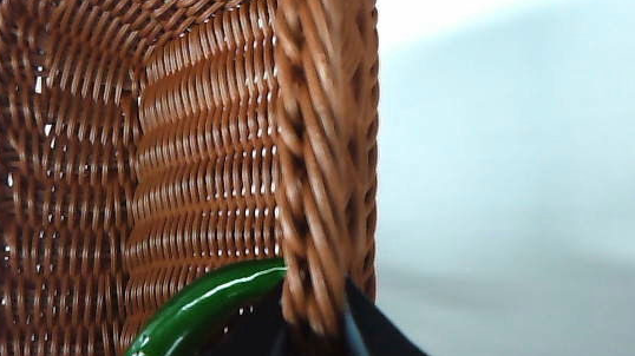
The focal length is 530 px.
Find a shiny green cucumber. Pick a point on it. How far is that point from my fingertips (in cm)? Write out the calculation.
Where the fingertips would meet: pixel (314, 293), depth ≈ 13.4 cm
Shiny green cucumber: pixel (194, 322), depth ≈ 16.8 cm
Forward = object depth − fingertip depth = 16.8 − 13.4 = 3.4 cm
Right of the fingertips ≈ -3.8 cm
Down from the fingertips ≈ 1.6 cm
Distance = √(forward² + right² + down²) = √(3.4² + (-3.8)² + 1.6²) = 5.3 cm
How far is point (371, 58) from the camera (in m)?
0.147
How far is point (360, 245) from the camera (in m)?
0.128
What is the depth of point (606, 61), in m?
0.297
